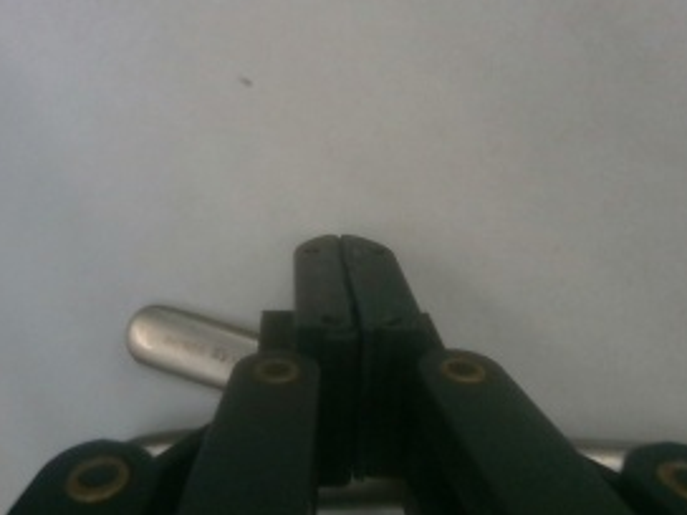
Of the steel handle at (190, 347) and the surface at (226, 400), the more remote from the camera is the steel handle at (190, 347).
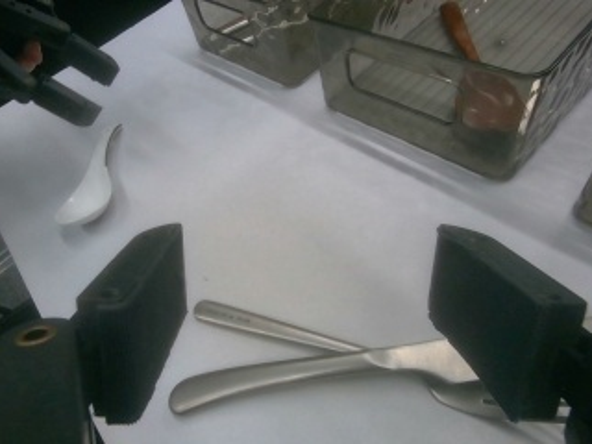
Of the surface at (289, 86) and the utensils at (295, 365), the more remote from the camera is the surface at (289, 86).
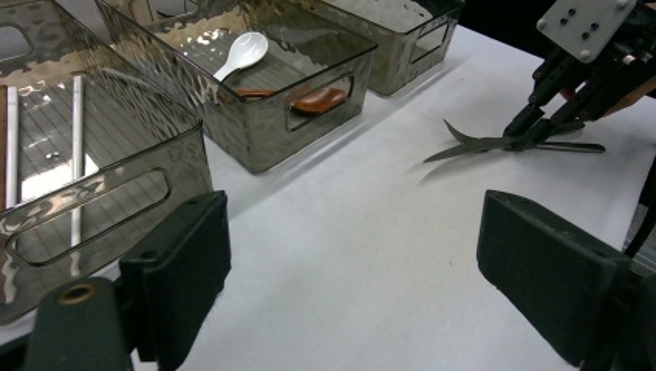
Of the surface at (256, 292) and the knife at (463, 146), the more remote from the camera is the knife at (463, 146).
